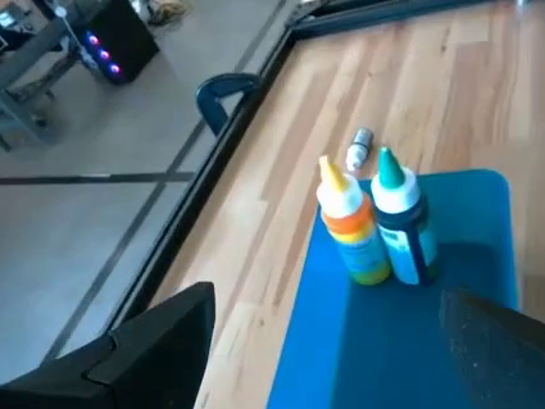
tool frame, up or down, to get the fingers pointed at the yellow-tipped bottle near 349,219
Down.
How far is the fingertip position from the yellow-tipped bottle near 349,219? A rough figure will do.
Approx. 6 inches.
